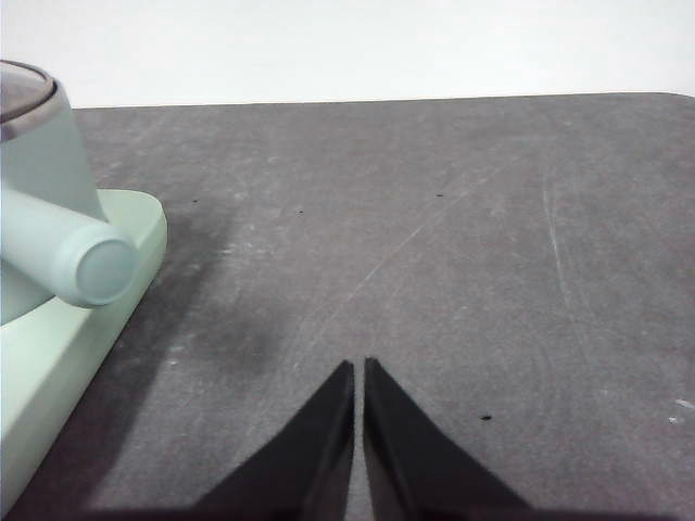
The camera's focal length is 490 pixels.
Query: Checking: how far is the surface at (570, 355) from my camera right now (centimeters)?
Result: 28.0
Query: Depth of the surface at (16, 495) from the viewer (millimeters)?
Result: 193
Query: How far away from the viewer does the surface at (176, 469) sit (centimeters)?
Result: 22.8
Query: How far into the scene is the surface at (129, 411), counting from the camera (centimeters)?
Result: 25.6
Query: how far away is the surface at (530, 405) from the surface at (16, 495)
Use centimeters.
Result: 23.2
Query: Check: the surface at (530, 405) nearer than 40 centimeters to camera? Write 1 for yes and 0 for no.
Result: 1
